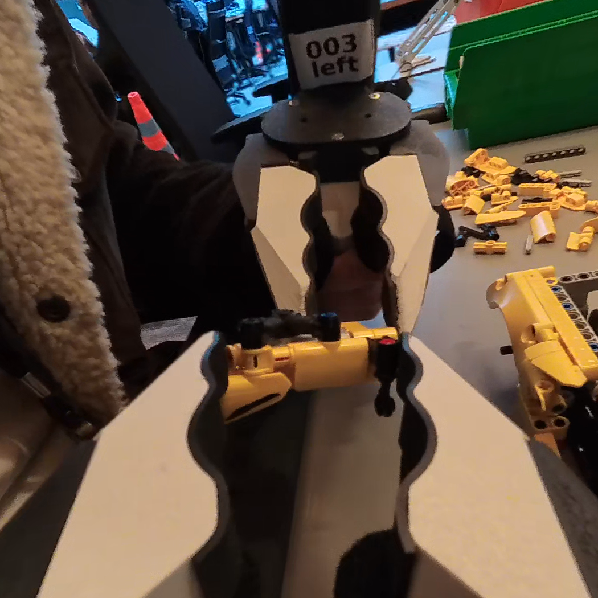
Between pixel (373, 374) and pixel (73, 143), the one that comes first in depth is pixel (373, 374).
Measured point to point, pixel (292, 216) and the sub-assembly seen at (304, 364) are 78 mm apart.
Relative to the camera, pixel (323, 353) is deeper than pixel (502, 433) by 50 mm.
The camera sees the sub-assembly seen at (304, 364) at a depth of 137 mm.
